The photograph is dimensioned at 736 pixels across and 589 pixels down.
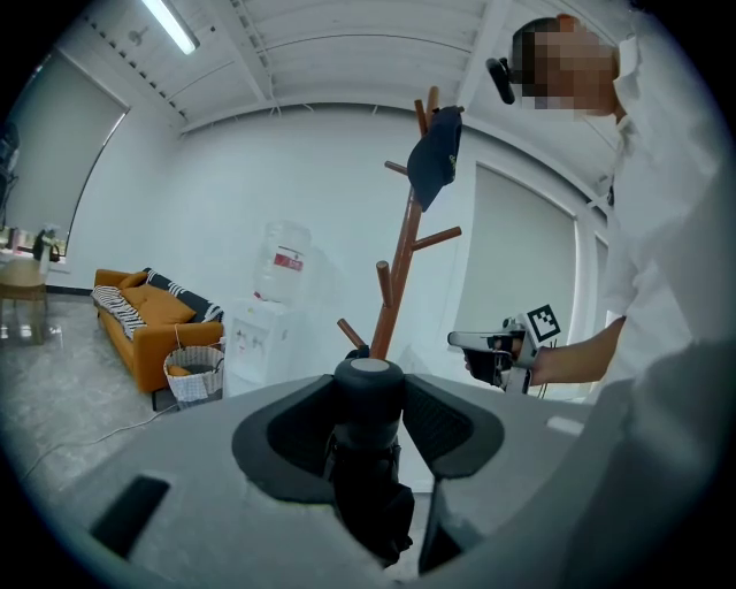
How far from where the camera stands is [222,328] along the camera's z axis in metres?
1.133

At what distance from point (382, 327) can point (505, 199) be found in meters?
1.821

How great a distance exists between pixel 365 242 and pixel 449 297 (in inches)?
26.19

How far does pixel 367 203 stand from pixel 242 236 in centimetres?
102.8

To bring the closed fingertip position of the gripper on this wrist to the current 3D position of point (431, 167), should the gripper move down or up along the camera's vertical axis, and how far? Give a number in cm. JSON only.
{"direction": "up", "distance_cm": 29.0}

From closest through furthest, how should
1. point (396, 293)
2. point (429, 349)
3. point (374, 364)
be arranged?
point (374, 364) < point (396, 293) < point (429, 349)

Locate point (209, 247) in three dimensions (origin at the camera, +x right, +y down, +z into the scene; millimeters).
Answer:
(-1395, -389, 1193)

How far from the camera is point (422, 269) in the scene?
1.096 meters

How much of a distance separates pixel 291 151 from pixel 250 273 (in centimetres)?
114.3

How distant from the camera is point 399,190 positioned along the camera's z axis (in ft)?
3.791

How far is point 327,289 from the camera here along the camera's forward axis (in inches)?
43.77

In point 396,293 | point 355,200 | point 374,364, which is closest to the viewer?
point 374,364

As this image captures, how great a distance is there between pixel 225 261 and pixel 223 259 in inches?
1.49

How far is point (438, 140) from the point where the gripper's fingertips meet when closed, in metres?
0.393

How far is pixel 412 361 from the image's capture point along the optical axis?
94.2cm

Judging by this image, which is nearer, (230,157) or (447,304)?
(447,304)

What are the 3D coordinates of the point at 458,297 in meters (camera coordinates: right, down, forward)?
(0.598, 0.036, 1.076)

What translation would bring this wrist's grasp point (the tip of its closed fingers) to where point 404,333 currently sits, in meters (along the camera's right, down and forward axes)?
(0.220, 0.207, 0.958)

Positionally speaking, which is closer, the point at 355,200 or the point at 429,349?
the point at 429,349

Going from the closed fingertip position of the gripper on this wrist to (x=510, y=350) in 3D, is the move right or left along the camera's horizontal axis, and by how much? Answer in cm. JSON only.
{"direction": "right", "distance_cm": 22.7}

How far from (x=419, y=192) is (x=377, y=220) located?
899mm

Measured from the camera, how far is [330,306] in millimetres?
1102

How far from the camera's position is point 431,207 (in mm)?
1130

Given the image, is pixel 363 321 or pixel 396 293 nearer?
pixel 396 293

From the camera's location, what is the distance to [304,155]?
121.9 cm

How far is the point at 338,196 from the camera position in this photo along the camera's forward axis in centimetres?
117.0

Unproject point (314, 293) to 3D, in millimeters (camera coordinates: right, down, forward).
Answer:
(-353, 13, 1112)
